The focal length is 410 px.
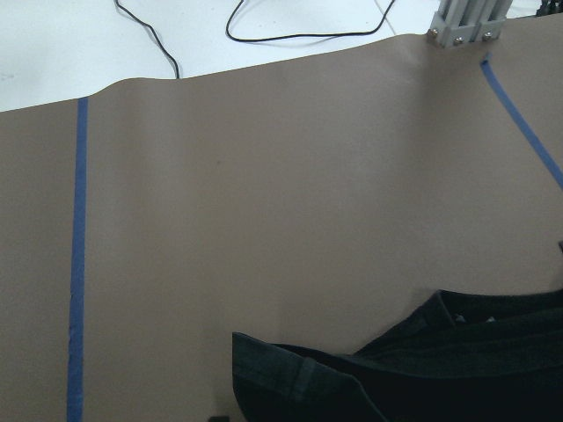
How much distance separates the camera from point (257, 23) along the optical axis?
2.087 ft

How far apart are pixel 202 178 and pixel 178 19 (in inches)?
16.24

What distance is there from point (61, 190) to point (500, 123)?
1.308 feet

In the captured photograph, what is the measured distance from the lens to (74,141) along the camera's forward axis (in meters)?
0.38

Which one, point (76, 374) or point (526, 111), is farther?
point (526, 111)

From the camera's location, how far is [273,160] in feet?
1.19

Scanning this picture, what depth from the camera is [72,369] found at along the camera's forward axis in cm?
27.7

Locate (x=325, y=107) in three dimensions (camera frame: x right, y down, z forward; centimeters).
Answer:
(4.2, -10.2, 39.3)

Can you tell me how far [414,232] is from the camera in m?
0.32

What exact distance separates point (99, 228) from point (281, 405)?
0.20 meters

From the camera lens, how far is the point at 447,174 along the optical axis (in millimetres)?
350

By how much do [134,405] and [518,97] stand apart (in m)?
0.42

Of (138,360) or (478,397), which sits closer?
(478,397)

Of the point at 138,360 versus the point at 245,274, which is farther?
the point at 245,274

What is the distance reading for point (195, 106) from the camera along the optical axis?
0.40 meters

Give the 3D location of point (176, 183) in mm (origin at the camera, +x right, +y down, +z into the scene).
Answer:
(-91, -26, 353)

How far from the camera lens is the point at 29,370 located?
27.8 centimetres

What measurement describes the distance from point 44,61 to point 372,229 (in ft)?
1.83

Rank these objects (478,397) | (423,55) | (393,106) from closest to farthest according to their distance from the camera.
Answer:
(478,397) → (393,106) → (423,55)

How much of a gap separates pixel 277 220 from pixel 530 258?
19.5 centimetres

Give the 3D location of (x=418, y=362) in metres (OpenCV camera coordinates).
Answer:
(0.089, 0.098, 0.267)

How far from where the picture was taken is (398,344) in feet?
0.91

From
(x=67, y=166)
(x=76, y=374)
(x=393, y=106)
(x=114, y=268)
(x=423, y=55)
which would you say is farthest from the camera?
(x=423, y=55)
